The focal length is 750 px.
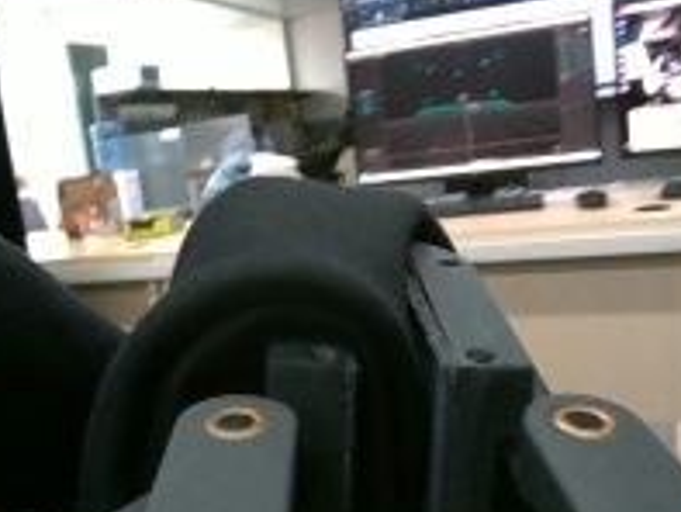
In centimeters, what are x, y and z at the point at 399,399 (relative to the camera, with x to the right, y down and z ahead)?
(0.7, 1.7, 9.0)

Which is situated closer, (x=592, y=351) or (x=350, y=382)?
(x=350, y=382)

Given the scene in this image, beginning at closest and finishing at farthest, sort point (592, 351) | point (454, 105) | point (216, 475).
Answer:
point (216, 475) < point (592, 351) < point (454, 105)

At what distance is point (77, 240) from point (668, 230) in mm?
1505

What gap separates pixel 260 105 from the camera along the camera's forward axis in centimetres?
686.1

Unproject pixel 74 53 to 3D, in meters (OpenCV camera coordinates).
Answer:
(-1.921, -1.456, 5.280)

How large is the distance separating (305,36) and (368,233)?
697.1 cm

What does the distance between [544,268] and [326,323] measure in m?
1.522

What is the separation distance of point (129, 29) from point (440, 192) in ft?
14.690

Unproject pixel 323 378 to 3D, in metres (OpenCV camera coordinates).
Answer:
(-0.002, 0.014, 0.084)

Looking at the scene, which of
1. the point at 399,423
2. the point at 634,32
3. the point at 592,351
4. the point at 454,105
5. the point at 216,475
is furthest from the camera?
the point at 454,105

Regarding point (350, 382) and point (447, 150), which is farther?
point (447, 150)

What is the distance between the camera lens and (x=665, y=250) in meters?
1.476

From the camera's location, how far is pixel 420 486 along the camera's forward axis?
3.53 inches

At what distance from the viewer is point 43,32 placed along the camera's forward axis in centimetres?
505.0

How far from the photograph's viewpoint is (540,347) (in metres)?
1.593

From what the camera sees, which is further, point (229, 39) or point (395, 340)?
point (229, 39)

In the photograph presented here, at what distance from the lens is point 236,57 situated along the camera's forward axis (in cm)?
681.1

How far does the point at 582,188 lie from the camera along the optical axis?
1816 millimetres

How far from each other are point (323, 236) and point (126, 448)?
0.046 meters

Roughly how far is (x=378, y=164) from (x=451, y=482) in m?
1.956

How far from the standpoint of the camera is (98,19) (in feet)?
18.038

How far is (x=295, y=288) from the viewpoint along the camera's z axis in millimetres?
92
